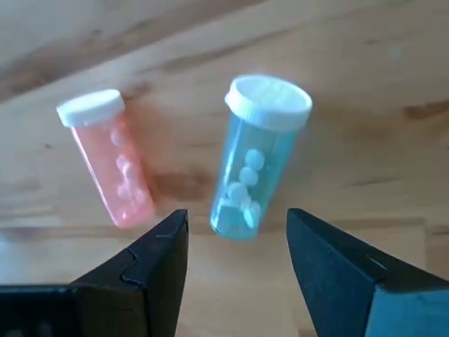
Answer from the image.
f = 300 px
Operator: Sliding the blue-green bottle seen at (x=253, y=160) away from the pink bottle seen at (x=108, y=156)? Push it right or left, as the camera sees it?
Robot: Right
Operator: If this photo were rotated 180 degrees, which side of the blue-green bottle seen at (x=253, y=160) would the pink bottle seen at (x=108, y=156) be on: left or right?
Robot: Right
